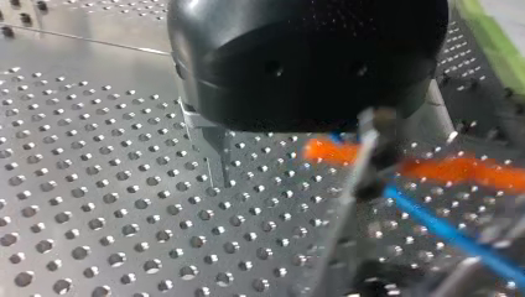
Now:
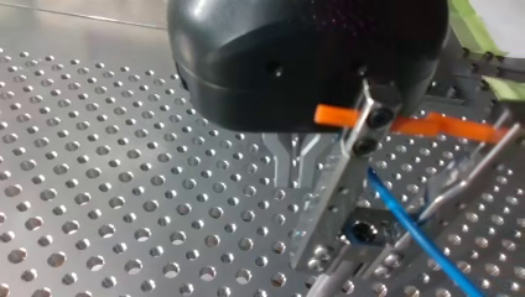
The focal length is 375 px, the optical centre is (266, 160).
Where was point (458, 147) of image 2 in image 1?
[500, 193]
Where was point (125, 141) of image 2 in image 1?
[145, 167]
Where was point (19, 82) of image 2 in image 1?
[51, 105]
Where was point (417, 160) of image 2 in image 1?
[453, 204]
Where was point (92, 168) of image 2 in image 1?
[108, 193]
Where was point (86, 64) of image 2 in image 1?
[117, 91]
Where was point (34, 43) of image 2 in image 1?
[70, 69]
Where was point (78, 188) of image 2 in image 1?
[92, 212]
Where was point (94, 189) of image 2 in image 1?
[108, 214]
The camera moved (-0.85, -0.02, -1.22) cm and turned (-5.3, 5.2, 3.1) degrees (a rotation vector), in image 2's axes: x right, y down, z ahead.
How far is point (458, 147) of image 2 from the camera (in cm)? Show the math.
Same point in image 1: (500, 193)
Lens distortion: small
Without the rotation = (500, 193) rotated by (5.3, -5.2, -3.1) degrees = (455, 146)
Shift in x = 455 - 458 = -3 px, too small to triangulate
Depth by eye: about 31.6 cm
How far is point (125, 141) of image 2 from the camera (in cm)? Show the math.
Same point in image 1: (145, 167)
Lens distortion: small
Without the rotation = (145, 167) rotated by (5.3, -5.2, -3.1) degrees = (106, 140)
Shift in x = 106 - 125 = -19 px
Pixels from centre = 106 - 266 = -160 px
Depth = (focal length * move right - pixels from centre * move ahead) / shift = (375 * (-0.85) - (-160) * (-1.22)) / (-19) = (-318.75 - 195.2) / (-19) = -513.95 / (-19) = 27.1 cm
